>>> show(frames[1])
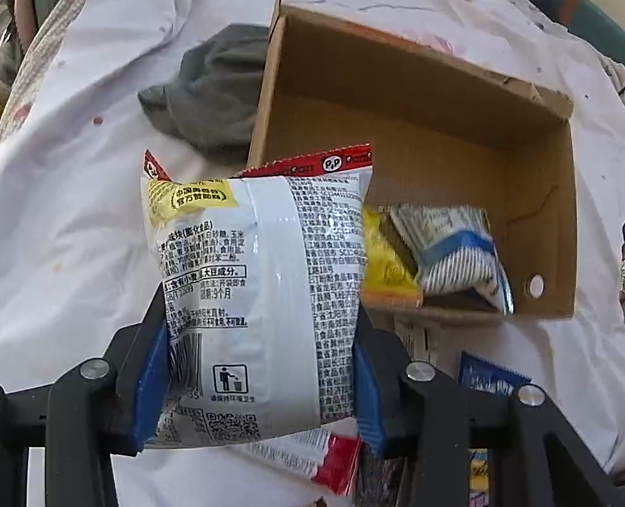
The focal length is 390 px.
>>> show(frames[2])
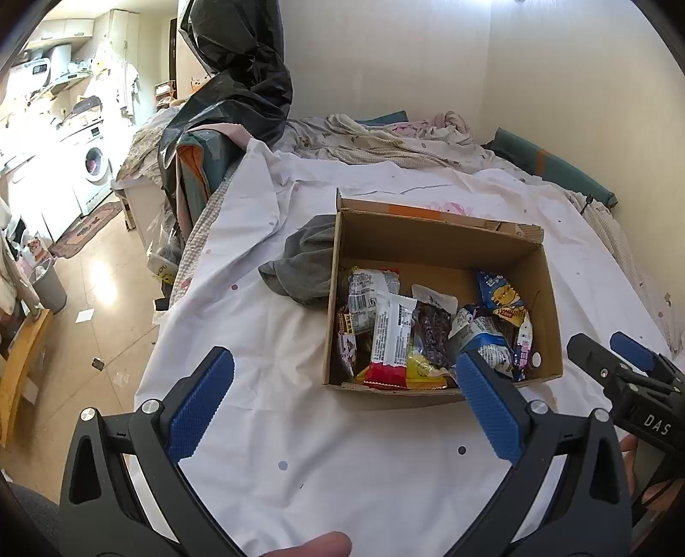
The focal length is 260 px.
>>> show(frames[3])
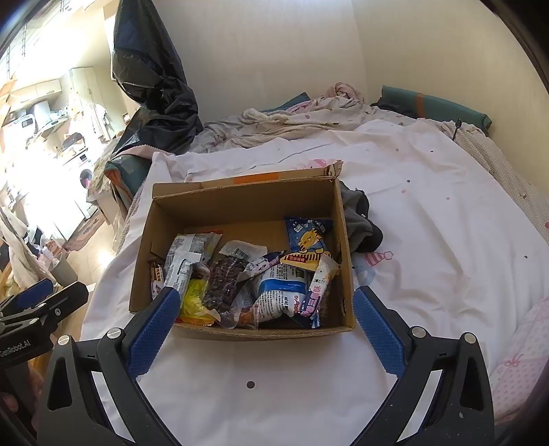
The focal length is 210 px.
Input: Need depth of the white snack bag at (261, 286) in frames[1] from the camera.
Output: Roughly 9.5 centimetres.
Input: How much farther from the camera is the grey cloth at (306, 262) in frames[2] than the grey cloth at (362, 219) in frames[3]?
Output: 7.9 centimetres.
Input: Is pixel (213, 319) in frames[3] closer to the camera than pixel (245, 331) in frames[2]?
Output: Yes.
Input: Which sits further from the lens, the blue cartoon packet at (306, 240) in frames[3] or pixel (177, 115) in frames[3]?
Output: Pixel (177, 115) in frames[3].
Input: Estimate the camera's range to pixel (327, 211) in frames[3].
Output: Roughly 32.2 centimetres.
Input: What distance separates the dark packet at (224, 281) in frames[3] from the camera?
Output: Roughly 27.4 centimetres.
